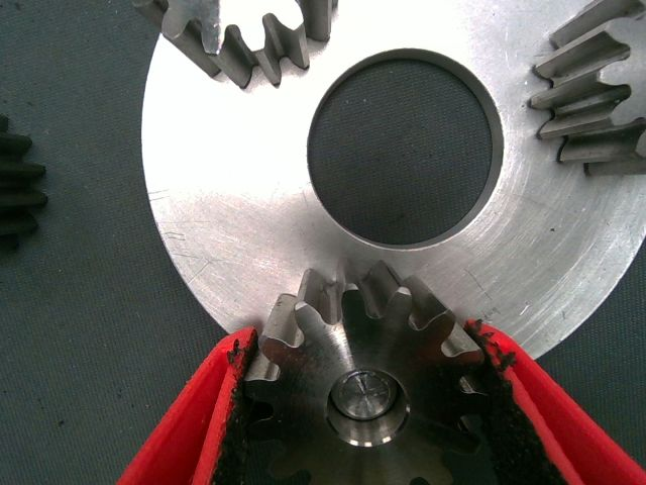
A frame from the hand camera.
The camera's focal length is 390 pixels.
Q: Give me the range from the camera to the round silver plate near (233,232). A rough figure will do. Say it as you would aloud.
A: one hundred three millimetres
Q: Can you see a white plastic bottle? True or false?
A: false
